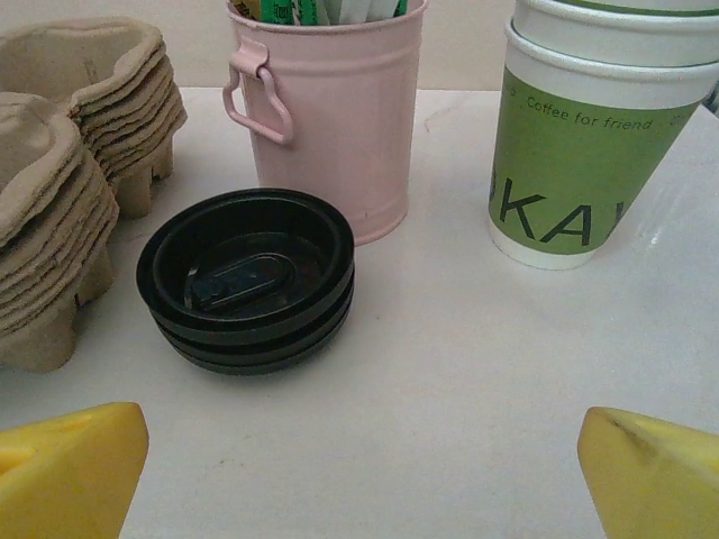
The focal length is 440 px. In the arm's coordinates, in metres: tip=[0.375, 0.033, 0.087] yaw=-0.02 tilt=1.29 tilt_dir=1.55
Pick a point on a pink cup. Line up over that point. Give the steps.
Pink cup: pixel (330, 90)
Where the gripper would land: (362, 537)
Gap right in the picture: about -0.014 m
Gap up in the picture: about 0.143 m
Picture right, in the arm's axes = (cos(yaw), sin(yaw)) = (cos(-0.02), sin(-0.02)) = (1.000, -0.020)
Picture up, in the arm's axes = (-sin(yaw), cos(yaw)) = (0.020, 1.000)
Move = gap right * picture right + gap up * picture up = -0.014 * (1.000, -0.020) + 0.143 * (0.020, 1.000) = (-0.011, 0.143) m
New position = tip + move = (0.375, 0.033) + (-0.011, 0.143) = (0.364, 0.176) m
Length of the move = sqrt((-0.011)^2 + 0.143^2) = 0.143 m
Already lined up (within 0.02 m)? 0.143 >= 0.02, so no
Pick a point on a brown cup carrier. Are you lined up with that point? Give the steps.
Brown cup carrier: pixel (103, 67)
Where the gripper would land: (362, 537)
Gap right in the picture: about -0.158 m
Gap up in the picture: about 0.229 m
Picture right, in the arm's axes = (cos(yaw), sin(yaw)) = (cos(-0.02), sin(-0.02)) = (1.000, -0.020)
Picture up, in the arm's axes = (-sin(yaw), cos(yaw)) = (0.020, 1.000)
Move = gap right * picture right + gap up * picture up = -0.158 * (1.000, -0.020) + 0.229 * (0.020, 1.000) = (-0.153, 0.232) m
New position = tip + move = (0.375, 0.033) + (-0.153, 0.232) = (0.222, 0.265) m
Length of the move = sqrt((-0.153)^2 + 0.232^2) = 0.278 m
Lined up (within 0.02 m)? 0.278 >= 0.02, so no
